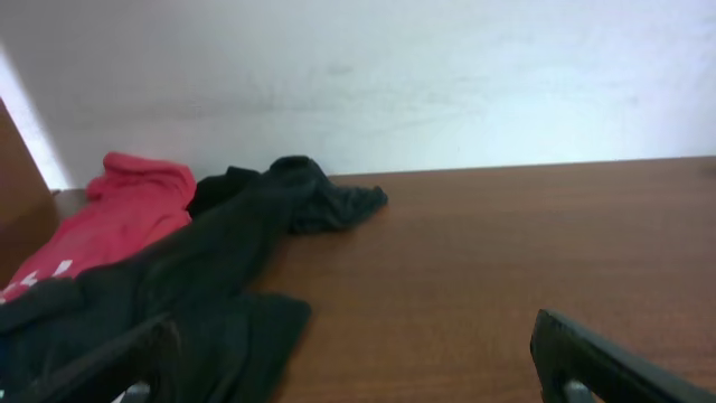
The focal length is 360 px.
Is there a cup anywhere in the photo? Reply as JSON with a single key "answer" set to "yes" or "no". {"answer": "no"}
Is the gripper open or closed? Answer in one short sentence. The gripper is open, with its fingers wide apart.
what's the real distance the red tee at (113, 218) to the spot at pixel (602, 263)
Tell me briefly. Roughly 583 millimeters in a straight line.
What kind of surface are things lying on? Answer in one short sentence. They are lying on a brown, wood-look surface.
